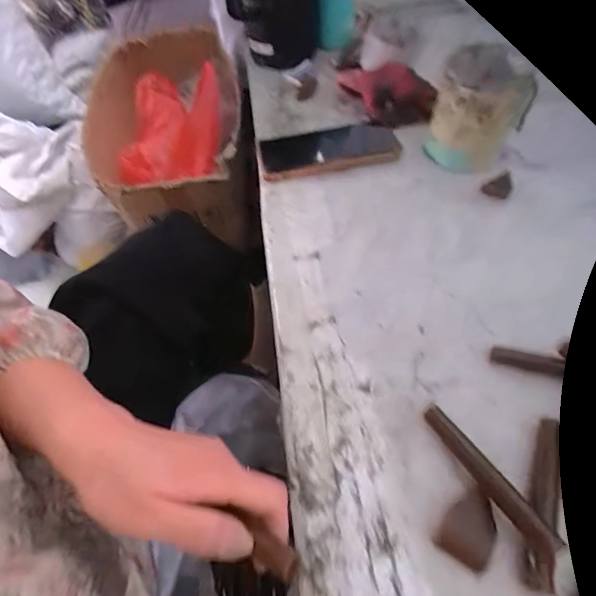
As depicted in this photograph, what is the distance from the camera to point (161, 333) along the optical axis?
48.2cm

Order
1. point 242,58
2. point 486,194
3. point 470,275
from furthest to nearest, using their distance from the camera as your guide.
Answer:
point 242,58, point 486,194, point 470,275

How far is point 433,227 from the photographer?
1.232 ft

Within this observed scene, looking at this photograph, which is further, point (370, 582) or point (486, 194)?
point (486, 194)

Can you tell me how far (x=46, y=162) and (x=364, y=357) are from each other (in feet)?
2.97

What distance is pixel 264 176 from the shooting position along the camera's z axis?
0.44 m

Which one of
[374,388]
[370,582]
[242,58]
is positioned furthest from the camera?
[242,58]

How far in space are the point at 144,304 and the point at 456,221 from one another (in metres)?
0.37

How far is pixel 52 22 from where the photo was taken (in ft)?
6.06

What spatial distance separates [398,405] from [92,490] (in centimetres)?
19.7

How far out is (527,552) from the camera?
20.8cm

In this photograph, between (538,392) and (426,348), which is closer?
(538,392)

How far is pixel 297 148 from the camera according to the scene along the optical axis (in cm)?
47.5

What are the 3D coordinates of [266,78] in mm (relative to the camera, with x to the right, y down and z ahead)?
(-52, -366, 628)

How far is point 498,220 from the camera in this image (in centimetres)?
36.7

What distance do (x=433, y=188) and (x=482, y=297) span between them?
153 mm

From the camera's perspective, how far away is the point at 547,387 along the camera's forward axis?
0.858ft

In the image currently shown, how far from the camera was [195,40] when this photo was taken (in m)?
0.79

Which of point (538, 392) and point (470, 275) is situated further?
point (470, 275)

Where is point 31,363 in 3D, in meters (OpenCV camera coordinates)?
(-0.185, 0.046, 0.261)

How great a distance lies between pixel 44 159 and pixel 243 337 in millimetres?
712

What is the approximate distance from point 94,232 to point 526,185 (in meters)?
0.91

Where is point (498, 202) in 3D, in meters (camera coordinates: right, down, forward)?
(0.204, -0.097, 0.382)
